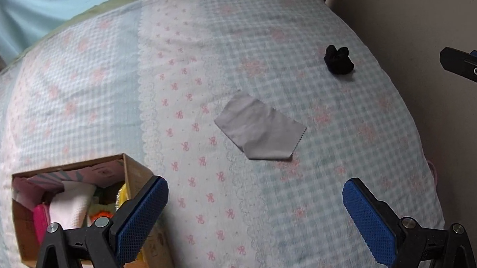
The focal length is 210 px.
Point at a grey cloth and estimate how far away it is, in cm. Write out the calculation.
Location: (257, 128)
Edges: (222, 111), (293, 151)
Span in pixels = √((293 - 222)² + (151 - 111)²) = 81 px
Physical span ≈ 14.1 cm
Distance from the camera = focal length · physical span / span in pixels = 210 · 14.1 / 81 = 36.6 cm
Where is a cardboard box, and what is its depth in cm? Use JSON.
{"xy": [154, 263], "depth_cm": 18.5}
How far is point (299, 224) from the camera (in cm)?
28.9
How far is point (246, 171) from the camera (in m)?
0.32
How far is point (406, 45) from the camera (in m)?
0.47
